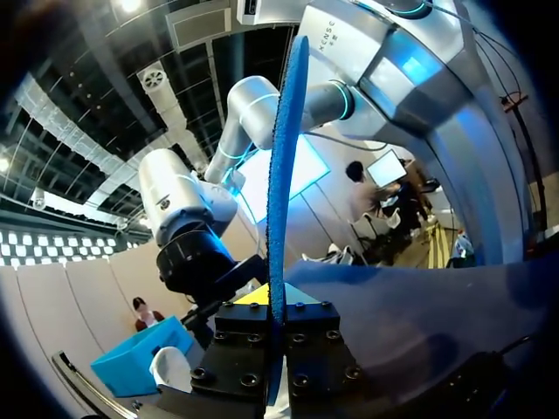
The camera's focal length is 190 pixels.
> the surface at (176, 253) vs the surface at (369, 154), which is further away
The surface at (369, 154)
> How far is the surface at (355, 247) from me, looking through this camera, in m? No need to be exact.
2.0 metres
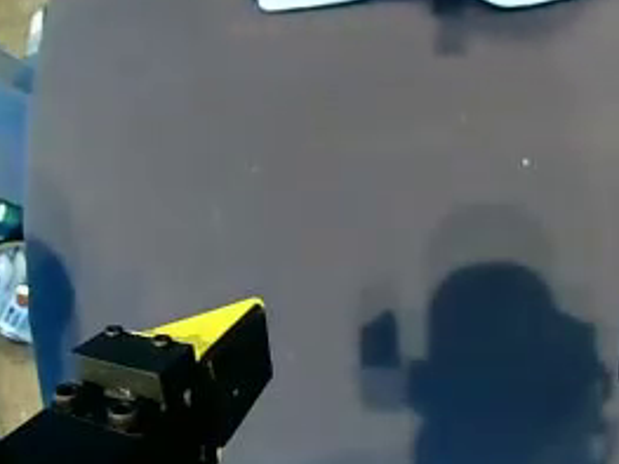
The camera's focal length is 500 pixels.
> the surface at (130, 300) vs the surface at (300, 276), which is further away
The surface at (130, 300)
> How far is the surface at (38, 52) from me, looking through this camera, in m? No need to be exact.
0.4 metres
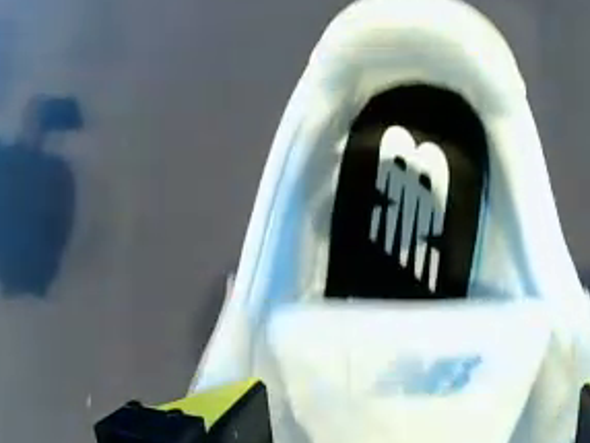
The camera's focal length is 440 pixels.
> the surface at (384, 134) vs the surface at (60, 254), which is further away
The surface at (60, 254)
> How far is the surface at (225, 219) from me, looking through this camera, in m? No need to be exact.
0.2 metres
